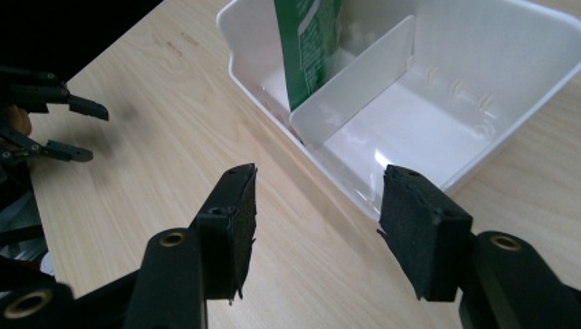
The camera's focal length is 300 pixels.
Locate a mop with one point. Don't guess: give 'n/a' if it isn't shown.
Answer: n/a
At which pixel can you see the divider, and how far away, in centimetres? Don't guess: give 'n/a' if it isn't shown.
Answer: column 356, row 78, 24 cm
